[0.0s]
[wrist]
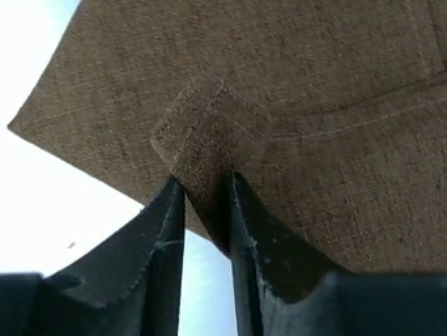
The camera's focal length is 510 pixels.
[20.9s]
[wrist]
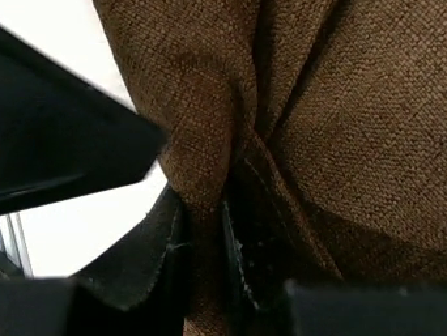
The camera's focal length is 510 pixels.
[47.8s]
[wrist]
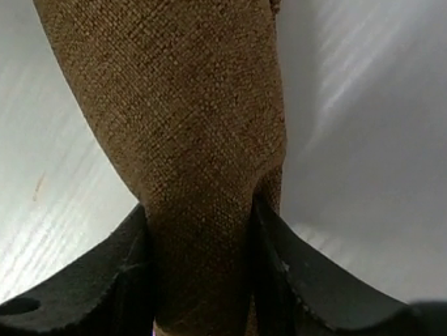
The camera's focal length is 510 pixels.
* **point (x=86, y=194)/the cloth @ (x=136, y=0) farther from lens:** point (x=86, y=194)
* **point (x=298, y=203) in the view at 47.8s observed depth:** 15.2 cm
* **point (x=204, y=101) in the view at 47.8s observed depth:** 10.7 cm
